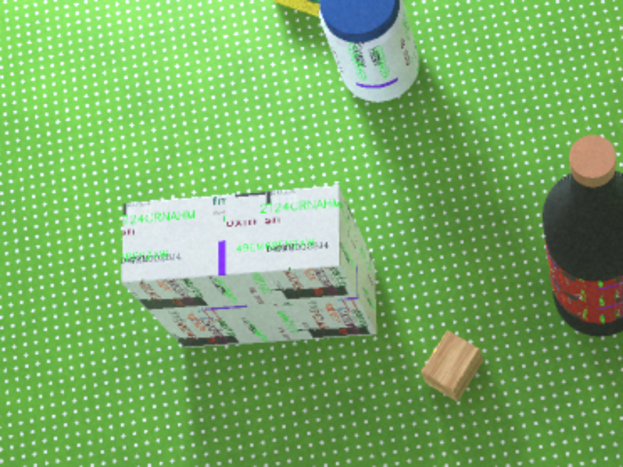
**The block at pixel (452, 365) to the spot at pixel (93, 244), how far?**
1.1 feet

**Does the camera see the bottle at pixel (596, 242) from a shorter distance than the spot at pixel (618, 4)? Yes or no?**
yes

**quick q: the block at pixel (452, 365) under 5.3 feet from the cam? Yes or no?**
yes

**Find the distance between the spot at pixel (350, 256) and the spot at pixel (282, 293).**
0.2 feet

**Quick one: the spot at pixel (350, 256) or the spot at pixel (93, 244), which is farther out from the camera?**
the spot at pixel (93, 244)

**Estimate the distance between the camera and the spot at pixel (576, 101).**
4.5 feet

